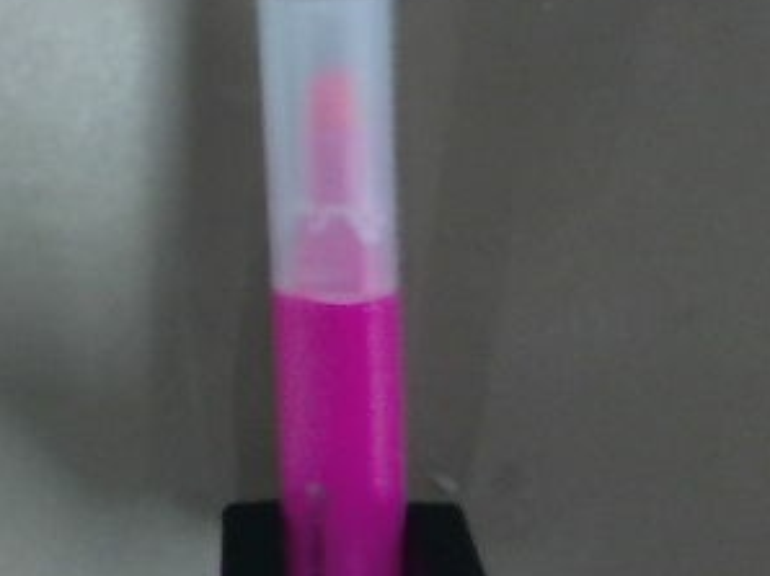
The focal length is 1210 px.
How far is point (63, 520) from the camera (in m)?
0.17
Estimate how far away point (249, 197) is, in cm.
15.5
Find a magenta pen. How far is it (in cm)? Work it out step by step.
Pixel: (326, 32)
Edges: (277, 378), (401, 374)
Apparent size = sqrt((401 - 277)^2 + (378 - 374)^2) = 124 px
Real size ≈ 1.5 cm
Depth = focal length * real size / apparent size = 1210 * 1.5 / 124 = 14.6 cm
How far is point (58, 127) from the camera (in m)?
0.15
